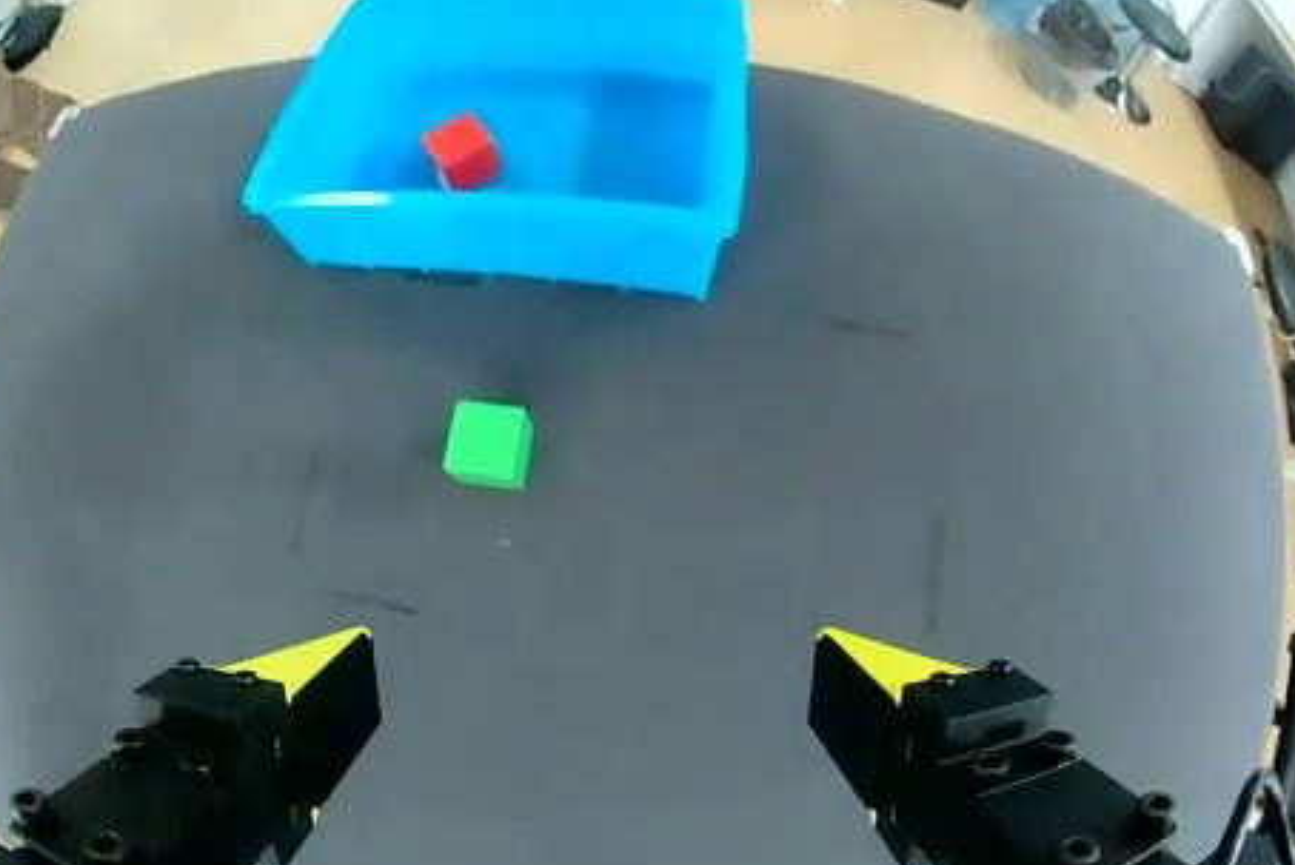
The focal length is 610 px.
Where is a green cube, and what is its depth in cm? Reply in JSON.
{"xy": [489, 443], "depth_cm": 24.2}
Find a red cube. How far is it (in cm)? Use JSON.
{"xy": [460, 149], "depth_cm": 27.7}
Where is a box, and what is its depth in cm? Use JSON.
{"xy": [506, 241], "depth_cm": 25.4}
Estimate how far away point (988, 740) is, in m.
0.06
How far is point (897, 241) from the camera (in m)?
0.29
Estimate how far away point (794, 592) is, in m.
0.25
